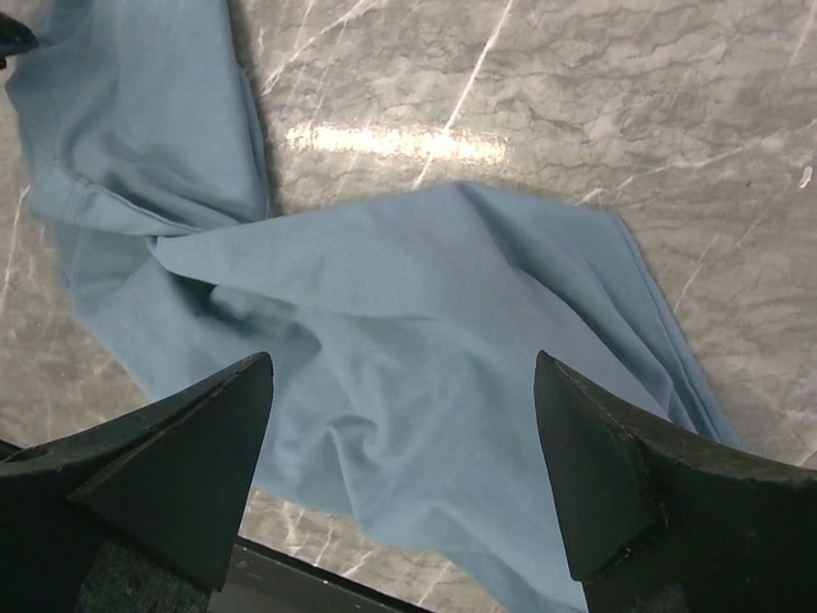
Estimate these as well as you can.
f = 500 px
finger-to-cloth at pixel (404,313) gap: 3.4 inches.
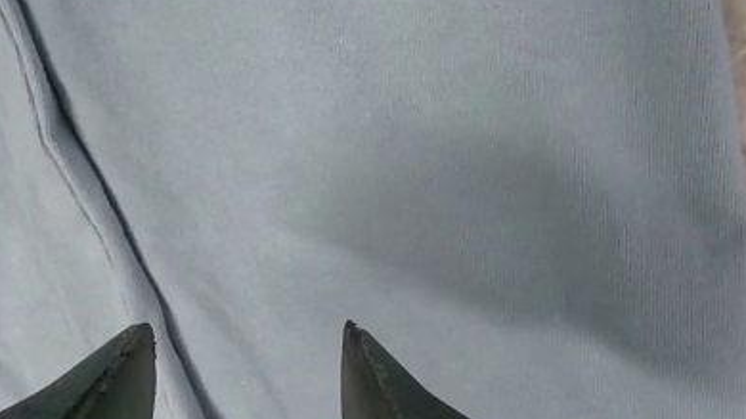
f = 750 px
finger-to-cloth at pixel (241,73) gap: 2.5 inches.
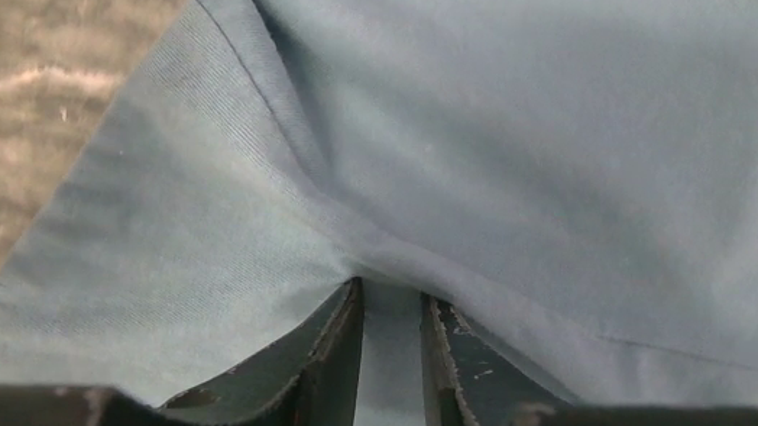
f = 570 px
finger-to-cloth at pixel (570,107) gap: 2.6 inches.
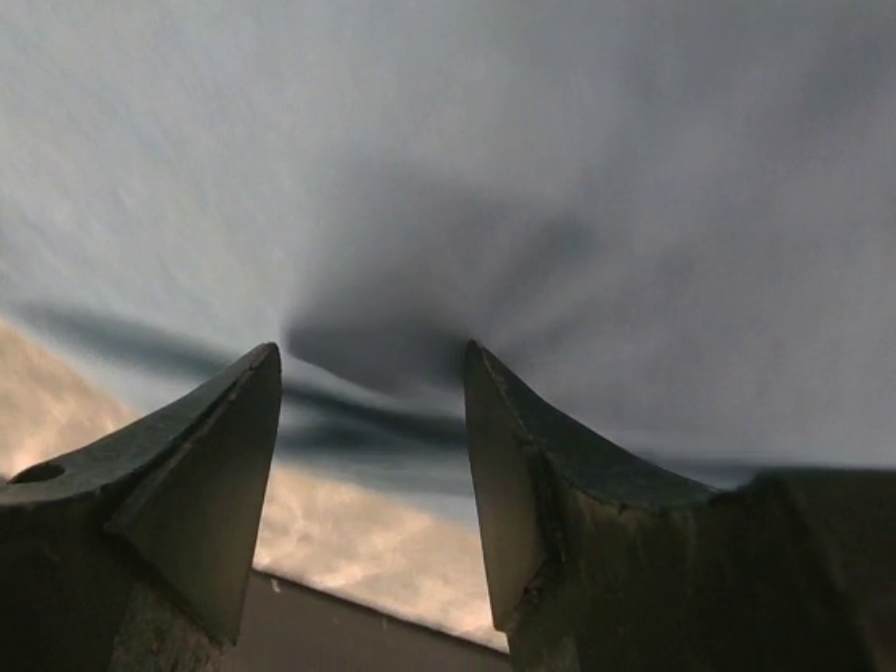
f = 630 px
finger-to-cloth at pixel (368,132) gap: 2.1 inches.
